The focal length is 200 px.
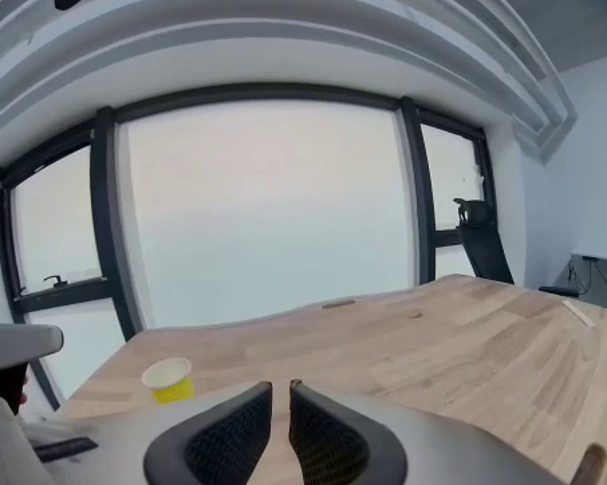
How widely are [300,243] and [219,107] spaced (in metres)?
0.793

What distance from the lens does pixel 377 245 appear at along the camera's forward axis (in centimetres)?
112.1

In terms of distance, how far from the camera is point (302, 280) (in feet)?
3.250

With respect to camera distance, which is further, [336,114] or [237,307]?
[336,114]

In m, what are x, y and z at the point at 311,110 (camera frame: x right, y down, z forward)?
(0.055, -0.705, 1.020)

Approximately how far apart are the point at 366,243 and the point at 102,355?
5.107ft

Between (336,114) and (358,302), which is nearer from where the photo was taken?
(358,302)

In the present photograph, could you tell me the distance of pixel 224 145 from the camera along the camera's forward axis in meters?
0.894

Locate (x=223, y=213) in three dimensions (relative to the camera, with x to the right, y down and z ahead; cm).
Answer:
(-36.4, -14.0, 88.7)

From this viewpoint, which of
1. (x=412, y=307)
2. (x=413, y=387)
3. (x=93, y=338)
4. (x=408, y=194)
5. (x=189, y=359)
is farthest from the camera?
(x=408, y=194)

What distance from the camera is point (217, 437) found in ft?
0.163

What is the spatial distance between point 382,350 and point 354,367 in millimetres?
78

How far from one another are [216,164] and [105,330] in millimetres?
990

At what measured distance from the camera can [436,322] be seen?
0.429 metres

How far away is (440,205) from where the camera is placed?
48.39 inches

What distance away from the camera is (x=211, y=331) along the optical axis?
490mm

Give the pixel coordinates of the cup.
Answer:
(166, 379)

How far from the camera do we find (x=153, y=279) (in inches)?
30.90
